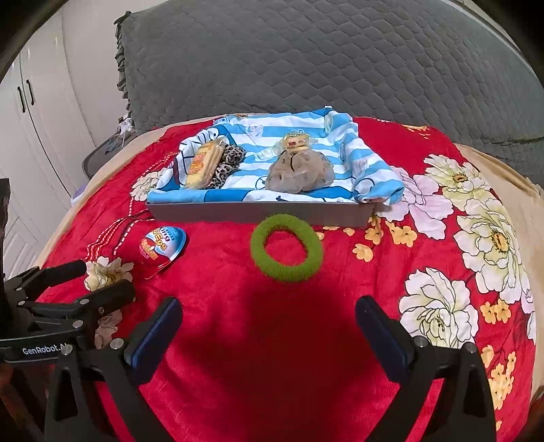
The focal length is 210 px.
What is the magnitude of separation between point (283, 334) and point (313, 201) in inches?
5.34

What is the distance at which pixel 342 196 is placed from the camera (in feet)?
0.84

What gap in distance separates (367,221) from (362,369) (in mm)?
160

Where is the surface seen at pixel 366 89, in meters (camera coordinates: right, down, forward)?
(0.276, -0.427, 0.441)

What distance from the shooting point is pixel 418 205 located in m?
0.23

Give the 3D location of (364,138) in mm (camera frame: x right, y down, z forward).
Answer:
(193, -203, 363)

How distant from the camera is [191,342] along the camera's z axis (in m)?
0.16

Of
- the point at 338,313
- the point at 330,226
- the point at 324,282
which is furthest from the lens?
the point at 330,226

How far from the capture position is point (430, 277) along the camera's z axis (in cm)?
16.4

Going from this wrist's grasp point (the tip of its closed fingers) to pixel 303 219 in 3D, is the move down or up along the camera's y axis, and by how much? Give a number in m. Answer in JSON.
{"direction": "up", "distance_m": 0.057}

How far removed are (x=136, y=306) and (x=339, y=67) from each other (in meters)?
0.70

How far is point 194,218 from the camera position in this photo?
264 millimetres

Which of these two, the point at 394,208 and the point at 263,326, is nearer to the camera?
the point at 263,326

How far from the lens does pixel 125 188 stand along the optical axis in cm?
33.5

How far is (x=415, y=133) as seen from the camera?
356 mm

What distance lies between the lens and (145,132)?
2.172 feet

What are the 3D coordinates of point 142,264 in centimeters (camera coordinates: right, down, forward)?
(-16.1, 3.4, 22.7)

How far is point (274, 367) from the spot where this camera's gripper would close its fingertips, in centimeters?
6.8

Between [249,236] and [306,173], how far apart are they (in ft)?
0.35

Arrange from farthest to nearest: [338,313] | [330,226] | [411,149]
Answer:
[411,149] > [330,226] > [338,313]

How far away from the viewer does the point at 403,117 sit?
0.46m

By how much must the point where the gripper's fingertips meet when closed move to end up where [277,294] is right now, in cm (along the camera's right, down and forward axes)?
(0.5, 1.5, 5.6)

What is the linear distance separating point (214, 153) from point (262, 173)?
8.2cm

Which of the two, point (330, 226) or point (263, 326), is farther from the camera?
point (330, 226)

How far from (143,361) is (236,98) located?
2.246 ft

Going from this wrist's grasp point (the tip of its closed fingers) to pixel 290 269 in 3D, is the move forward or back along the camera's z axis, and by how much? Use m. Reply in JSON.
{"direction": "forward", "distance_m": 0.062}

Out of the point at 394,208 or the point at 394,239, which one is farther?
the point at 394,208
